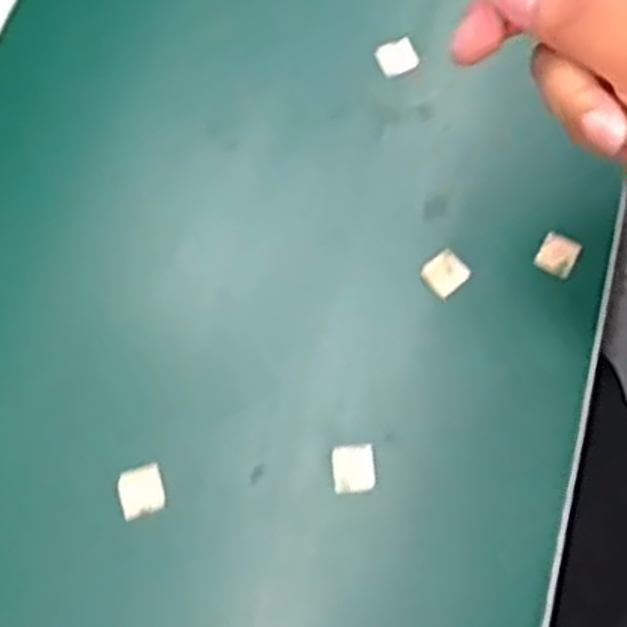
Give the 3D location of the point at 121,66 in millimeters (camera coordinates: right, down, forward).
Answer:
(-90, -116, 484)

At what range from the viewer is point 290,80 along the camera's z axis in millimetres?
480

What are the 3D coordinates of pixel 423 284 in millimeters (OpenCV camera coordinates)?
(47, -12, 432)

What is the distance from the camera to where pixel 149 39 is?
1.604ft

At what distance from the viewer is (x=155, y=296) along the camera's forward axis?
0.44 m

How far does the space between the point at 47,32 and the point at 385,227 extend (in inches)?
7.37

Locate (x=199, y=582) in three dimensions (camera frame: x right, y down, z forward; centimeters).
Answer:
(-4.2, 10.0, 39.5)

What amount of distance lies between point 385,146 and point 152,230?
0.11 m

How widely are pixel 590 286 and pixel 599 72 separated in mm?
121

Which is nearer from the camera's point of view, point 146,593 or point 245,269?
point 146,593

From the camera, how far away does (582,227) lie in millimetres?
435

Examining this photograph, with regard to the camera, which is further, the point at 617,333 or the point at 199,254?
the point at 617,333

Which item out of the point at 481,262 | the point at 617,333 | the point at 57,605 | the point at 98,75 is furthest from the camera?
the point at 617,333

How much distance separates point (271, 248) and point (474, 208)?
0.297 feet

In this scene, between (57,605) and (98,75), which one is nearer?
(57,605)

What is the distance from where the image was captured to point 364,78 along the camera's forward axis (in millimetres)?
477

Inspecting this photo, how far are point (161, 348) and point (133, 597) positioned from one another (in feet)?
0.32

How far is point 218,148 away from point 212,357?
102mm

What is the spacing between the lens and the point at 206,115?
0.47 m

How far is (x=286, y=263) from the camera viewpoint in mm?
438

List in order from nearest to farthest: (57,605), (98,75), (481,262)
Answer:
(57,605) → (481,262) → (98,75)

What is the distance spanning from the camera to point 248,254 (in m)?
0.44

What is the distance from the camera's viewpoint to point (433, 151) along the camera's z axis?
455mm
